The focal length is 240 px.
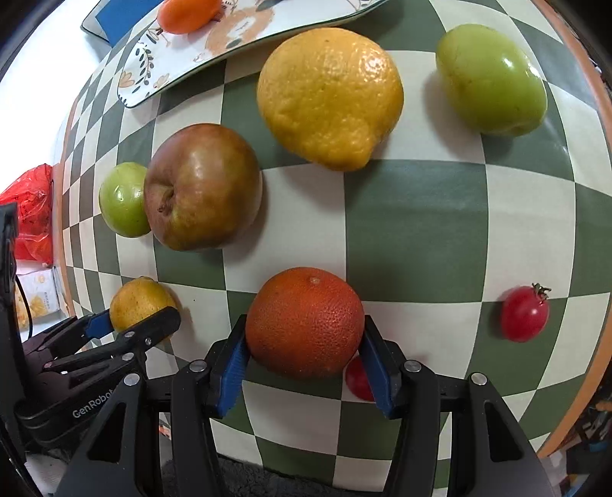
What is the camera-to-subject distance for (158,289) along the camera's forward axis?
150mm

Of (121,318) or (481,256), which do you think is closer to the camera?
(481,256)

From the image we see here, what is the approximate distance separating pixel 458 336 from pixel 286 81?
0.149 meters

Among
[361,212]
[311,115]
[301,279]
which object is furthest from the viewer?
[361,212]

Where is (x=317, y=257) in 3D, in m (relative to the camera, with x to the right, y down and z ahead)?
(0.007, -0.001, 0.129)

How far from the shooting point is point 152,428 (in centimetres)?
5.1

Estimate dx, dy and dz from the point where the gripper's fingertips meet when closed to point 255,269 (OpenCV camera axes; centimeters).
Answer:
(-3.1, -3.1, 1.3)

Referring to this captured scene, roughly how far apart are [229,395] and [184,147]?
0.100 m

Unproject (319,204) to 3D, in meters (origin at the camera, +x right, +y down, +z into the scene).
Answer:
(0.009, -0.030, 0.124)

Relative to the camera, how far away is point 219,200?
0.090 metres

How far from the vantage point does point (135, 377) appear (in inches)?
2.41

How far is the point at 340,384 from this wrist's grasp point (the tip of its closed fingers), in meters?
0.052

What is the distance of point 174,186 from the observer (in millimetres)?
87

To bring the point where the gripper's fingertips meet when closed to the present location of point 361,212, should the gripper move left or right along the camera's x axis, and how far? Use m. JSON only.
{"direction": "right", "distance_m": 0.028}

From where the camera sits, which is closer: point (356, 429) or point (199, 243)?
point (199, 243)

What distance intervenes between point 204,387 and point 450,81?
0.522 ft

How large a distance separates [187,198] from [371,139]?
7.4cm

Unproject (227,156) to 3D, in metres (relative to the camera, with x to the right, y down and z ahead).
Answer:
(-0.032, -0.043, 0.089)

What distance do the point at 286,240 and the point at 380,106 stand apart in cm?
8.8

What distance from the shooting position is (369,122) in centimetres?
6.7

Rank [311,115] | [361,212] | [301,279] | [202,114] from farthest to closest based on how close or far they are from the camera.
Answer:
[202,114] > [361,212] > [301,279] > [311,115]

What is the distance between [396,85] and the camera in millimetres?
64

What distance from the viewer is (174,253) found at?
16.5 cm

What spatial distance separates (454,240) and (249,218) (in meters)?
0.104

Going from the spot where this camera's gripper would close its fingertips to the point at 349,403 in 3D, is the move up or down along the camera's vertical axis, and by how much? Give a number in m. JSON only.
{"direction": "down", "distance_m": 0.062}

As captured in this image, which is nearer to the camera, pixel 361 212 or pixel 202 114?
pixel 361 212

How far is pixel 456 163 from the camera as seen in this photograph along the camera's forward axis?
0.316ft
